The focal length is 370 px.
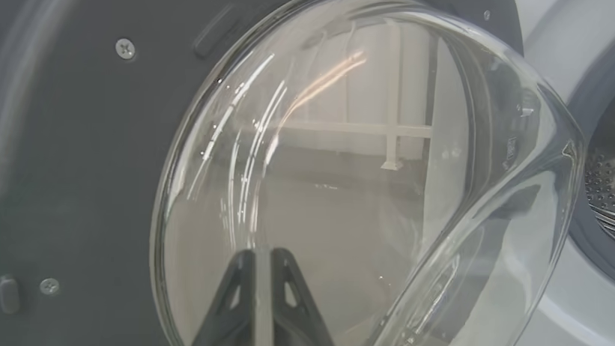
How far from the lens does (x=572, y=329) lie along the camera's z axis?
0.447m

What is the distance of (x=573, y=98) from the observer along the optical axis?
0.400 metres

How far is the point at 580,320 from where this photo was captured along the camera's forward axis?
0.442 m

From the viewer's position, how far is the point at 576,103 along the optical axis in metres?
0.399

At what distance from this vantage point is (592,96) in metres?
0.391

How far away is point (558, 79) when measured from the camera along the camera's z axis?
404mm

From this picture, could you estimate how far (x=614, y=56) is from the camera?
0.375 m

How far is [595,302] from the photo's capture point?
437 mm
